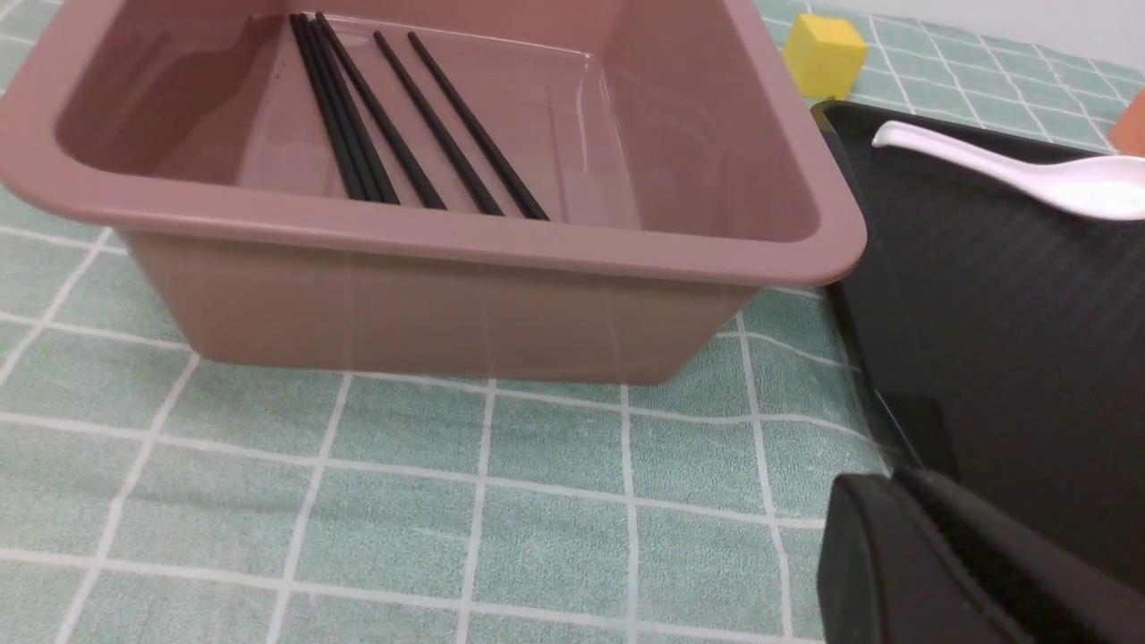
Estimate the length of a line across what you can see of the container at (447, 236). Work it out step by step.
True span ≈ 21.6 cm
Edge pixels: (12, 192), (850, 192)
Span in pixels = 850 − 12 = 838 px
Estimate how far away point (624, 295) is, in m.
0.226
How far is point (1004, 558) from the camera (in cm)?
9.4
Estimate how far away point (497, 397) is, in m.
0.267
